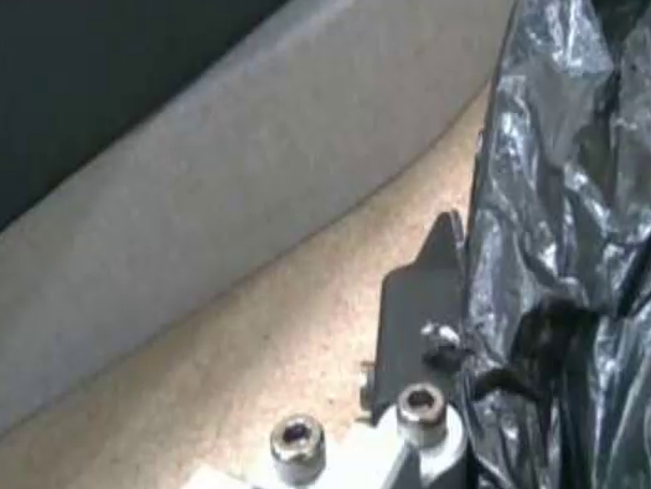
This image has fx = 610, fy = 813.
> What is the depth value of pixel (215, 183) in mm? Format: JSON
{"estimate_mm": 560}
> Range to pixel (418, 125) in mm? Format: JSON
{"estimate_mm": 637}
> How far does the camera sit from pixel (163, 411) in mm? Format: JSON
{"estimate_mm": 563}
> How far away does pixel (103, 137) sit from the point where this was shot in mm? Format: JSON
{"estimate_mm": 495}
> Estimate the camera's range to pixel (285, 88). (Unit: mm) Format: JSON
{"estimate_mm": 550}
> What depth would a depth sensor at the camera report for pixel (326, 346) in mm? Format: JSON
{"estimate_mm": 544}
> I'd like the distance from the camera to pixel (283, 88). (Unit: mm) Format: JSON
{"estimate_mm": 549}
> what's the real distance pixel (326, 346) to pixel (285, 88)
(Unit: mm) Format: JSON
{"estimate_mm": 177}
